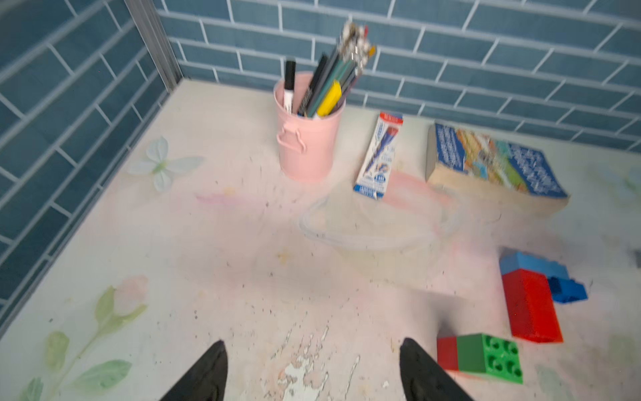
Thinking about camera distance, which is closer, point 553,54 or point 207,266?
point 207,266

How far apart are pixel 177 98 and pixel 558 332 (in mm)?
703

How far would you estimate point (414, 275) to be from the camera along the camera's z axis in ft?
1.03

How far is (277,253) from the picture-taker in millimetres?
318

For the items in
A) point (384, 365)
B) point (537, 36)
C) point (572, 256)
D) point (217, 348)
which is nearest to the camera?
point (217, 348)

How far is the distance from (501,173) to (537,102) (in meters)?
0.23

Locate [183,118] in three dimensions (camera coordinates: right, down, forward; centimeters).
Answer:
(-25.6, -17.6, 44.2)

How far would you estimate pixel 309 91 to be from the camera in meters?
0.30

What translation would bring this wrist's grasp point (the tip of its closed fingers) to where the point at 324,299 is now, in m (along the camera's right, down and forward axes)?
(0.014, 0.053, 0.196)

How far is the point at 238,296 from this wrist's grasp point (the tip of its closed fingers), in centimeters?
22.0

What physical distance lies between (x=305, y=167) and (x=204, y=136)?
21.5 centimetres

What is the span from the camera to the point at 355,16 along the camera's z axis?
1.298 ft

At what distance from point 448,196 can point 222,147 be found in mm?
408

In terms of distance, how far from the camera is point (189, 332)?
266mm

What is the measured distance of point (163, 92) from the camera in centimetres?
52.8

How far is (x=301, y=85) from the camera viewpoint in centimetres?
33.0

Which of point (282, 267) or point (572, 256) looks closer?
point (282, 267)

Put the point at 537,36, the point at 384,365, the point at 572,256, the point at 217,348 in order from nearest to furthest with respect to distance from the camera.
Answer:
1. the point at 217,348
2. the point at 384,365
3. the point at 572,256
4. the point at 537,36

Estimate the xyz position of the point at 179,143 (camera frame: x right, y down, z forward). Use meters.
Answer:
(-0.245, -0.121, 0.410)

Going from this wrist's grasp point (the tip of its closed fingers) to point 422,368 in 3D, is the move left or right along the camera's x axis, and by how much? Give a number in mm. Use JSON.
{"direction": "right", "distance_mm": 36}

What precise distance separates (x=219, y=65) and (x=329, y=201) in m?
0.40

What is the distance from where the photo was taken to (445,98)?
1.576 feet

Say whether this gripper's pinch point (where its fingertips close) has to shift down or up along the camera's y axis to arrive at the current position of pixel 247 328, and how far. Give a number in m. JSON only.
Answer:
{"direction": "down", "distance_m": 0.078}

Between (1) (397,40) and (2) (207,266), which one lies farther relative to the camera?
(1) (397,40)

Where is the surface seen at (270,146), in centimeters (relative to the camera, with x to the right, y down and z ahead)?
(-8.0, -11.7, 41.7)

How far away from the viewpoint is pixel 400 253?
1.076 feet

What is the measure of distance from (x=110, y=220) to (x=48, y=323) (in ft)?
0.43
